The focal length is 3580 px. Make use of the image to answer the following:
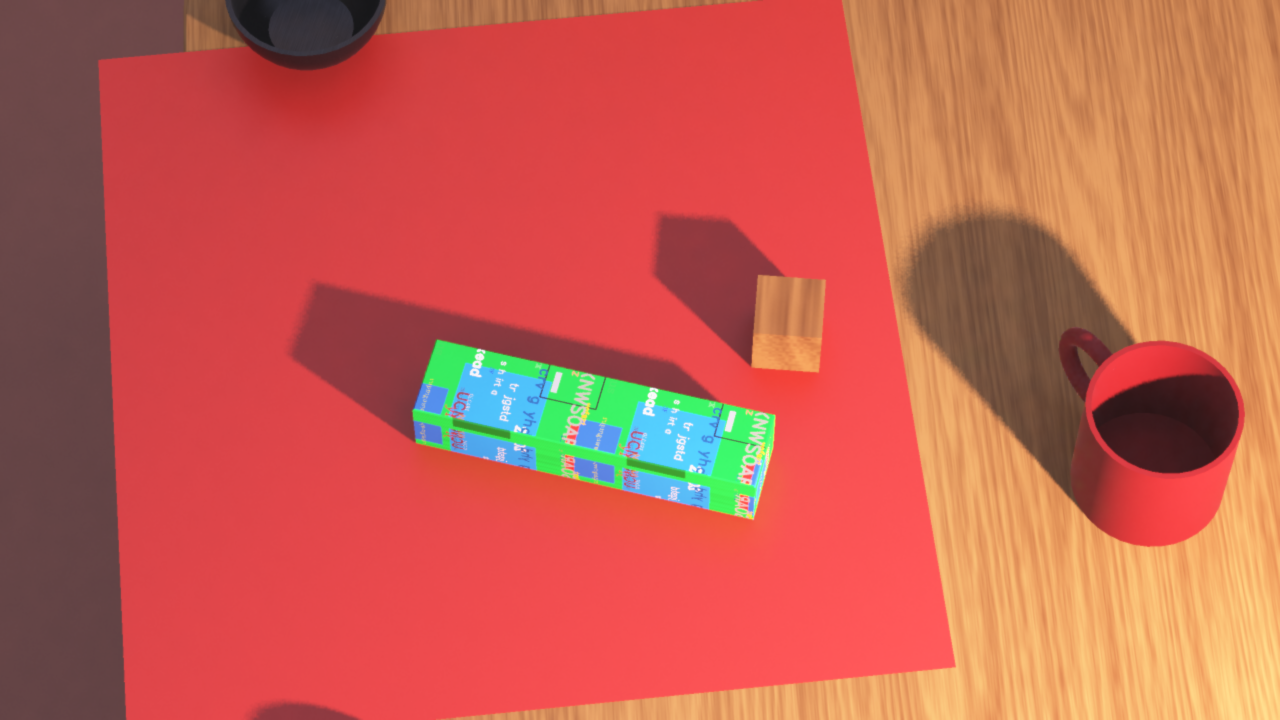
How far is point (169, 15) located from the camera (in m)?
2.995

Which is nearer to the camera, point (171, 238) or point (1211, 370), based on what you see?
point (1211, 370)

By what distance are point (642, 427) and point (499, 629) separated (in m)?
0.129

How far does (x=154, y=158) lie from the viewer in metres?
2.000

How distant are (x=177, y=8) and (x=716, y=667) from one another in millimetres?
1313

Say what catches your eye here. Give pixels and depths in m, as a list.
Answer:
- mug [1151, 437]: 1.907 m
- cube [788, 323]: 1.904 m

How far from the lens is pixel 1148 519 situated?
1.853 m

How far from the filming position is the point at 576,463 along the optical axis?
1.882 meters

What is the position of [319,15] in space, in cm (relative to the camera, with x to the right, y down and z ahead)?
(-18.3, -19.7, 204.5)

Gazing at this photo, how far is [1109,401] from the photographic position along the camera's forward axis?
1.891 m

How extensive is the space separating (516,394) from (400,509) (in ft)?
0.284

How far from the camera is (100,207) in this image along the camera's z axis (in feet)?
9.513

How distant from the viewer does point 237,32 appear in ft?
6.574

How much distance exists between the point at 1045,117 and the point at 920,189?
0.087m

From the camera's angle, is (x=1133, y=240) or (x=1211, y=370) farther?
(x=1133, y=240)

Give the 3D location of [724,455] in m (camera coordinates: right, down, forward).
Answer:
(0.044, 0.050, 1.864)

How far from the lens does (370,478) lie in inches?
74.74
